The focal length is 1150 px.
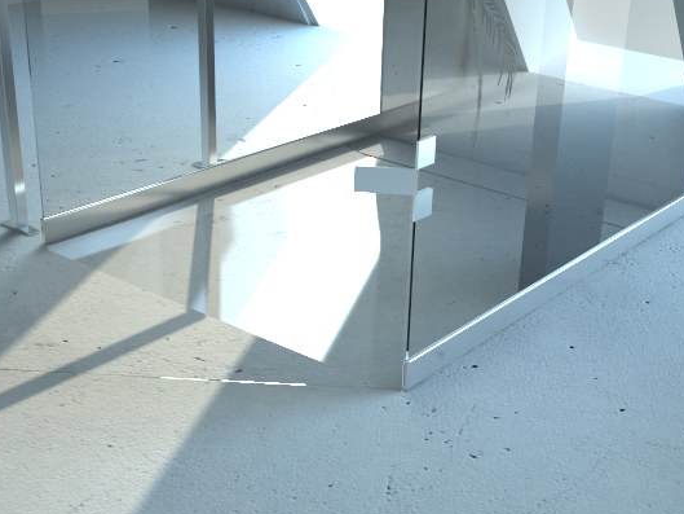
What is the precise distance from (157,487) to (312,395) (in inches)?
14.4

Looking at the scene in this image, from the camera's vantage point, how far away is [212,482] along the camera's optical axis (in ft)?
5.86

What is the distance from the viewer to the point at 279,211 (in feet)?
6.37

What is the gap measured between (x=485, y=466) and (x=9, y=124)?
95 cm

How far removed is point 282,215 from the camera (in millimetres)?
1943

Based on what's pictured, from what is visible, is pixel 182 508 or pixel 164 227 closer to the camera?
pixel 182 508

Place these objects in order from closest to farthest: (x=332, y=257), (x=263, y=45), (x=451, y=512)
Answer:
(x=451, y=512) < (x=263, y=45) < (x=332, y=257)

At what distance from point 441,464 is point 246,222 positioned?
0.52 metres

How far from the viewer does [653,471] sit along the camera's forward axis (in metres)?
1.83

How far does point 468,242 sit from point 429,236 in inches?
5.4

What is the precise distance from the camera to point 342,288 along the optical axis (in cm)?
199

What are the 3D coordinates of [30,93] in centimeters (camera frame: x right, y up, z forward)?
(-50, 26, 190)

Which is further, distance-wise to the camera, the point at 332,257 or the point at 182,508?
the point at 332,257

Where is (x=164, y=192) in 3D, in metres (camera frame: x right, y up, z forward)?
(-0.29, 0.11, 1.94)

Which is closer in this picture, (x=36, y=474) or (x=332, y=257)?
(x=36, y=474)

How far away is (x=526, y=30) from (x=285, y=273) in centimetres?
61

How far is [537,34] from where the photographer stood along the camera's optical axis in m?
2.09

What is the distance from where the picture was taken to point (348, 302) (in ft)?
6.55

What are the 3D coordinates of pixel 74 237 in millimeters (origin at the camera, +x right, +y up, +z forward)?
(-451, 32, 1990)

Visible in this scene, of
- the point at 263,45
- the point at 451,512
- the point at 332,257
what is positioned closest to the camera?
the point at 451,512

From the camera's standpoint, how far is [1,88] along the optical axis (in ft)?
6.23

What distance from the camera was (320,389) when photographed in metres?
2.06

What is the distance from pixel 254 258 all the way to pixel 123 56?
39cm
